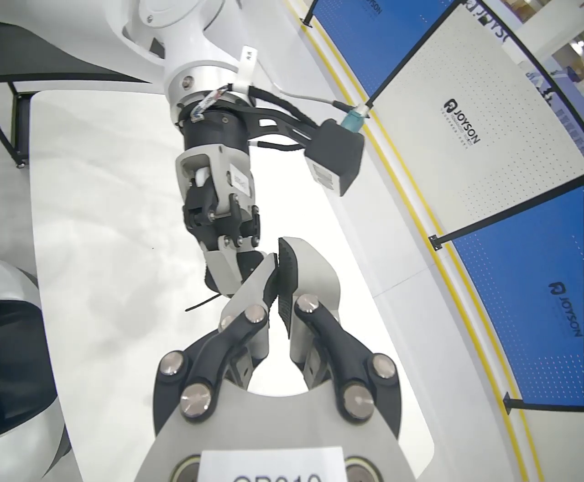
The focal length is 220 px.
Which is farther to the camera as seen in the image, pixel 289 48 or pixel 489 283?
pixel 289 48

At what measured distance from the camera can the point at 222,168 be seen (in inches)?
6.56

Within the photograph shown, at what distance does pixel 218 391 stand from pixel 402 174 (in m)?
2.06

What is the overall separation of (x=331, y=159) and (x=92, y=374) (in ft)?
1.29

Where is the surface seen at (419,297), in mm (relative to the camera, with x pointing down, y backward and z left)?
(404, -1460, -895)

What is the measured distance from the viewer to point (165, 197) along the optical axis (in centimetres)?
41.2

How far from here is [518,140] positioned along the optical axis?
1.19m

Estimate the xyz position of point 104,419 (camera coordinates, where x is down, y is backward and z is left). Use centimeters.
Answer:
(23.4, -26.5, 23.5)

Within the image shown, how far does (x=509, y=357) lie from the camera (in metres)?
1.54

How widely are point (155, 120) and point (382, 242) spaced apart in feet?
4.54

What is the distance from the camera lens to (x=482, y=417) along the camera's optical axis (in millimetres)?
1381

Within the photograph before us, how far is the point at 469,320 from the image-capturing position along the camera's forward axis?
1585mm

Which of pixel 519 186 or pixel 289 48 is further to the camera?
pixel 289 48

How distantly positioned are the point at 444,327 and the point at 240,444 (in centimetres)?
187.6

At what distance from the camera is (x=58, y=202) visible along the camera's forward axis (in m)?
0.33

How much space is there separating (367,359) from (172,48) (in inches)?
9.62

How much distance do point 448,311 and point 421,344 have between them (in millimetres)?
425

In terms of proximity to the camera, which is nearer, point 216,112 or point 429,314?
point 216,112

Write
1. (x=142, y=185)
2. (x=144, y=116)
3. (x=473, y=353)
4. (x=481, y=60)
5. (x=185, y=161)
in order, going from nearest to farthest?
1. (x=185, y=161)
2. (x=142, y=185)
3. (x=144, y=116)
4. (x=481, y=60)
5. (x=473, y=353)

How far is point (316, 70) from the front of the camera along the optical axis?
1.87 m

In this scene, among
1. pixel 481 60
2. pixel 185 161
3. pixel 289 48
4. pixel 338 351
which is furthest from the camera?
pixel 289 48

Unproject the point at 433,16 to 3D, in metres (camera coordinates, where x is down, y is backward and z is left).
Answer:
(-1.498, -1.326, -0.998)

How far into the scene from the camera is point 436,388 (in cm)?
127.4
